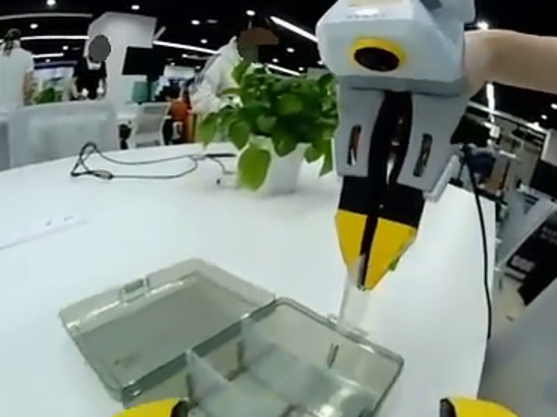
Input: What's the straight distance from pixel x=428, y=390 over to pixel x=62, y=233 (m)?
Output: I get 0.516 metres.
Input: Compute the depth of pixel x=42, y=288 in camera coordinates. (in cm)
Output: 27.4 centimetres.
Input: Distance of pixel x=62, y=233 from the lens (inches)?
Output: I'd estimate 15.8 inches.
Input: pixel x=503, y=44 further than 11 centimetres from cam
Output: yes
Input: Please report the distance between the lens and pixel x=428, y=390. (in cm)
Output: 22.1 centimetres, roughly.
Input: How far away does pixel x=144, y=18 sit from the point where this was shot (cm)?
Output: Roughly 429.1 centimetres.
